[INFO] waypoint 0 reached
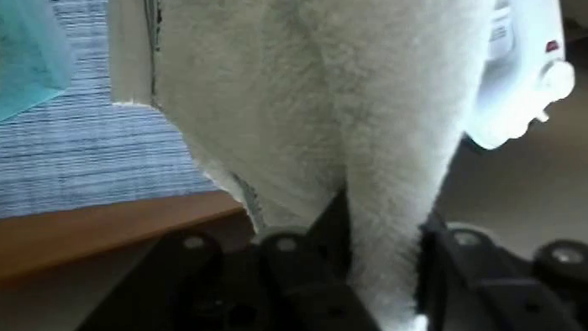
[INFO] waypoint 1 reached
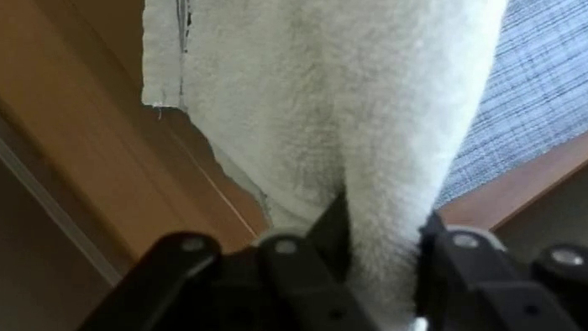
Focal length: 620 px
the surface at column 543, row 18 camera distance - 0.463 meters.
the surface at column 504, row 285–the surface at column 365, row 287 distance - 0.024 meters.
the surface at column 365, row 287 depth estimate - 0.106 meters.
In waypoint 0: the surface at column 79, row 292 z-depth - 0.577 meters.
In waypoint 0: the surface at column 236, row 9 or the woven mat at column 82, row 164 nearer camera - The surface at column 236, row 9.
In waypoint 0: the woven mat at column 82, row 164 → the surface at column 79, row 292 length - 0.140 meters.
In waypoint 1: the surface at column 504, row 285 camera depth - 0.108 meters.
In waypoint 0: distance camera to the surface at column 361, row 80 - 0.129 meters.
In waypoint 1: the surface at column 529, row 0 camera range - 0.458 meters.
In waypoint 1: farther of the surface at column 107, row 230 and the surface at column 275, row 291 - The surface at column 107, row 230.
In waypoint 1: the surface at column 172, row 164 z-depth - 0.451 meters.
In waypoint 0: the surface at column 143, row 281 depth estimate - 0.112 meters.
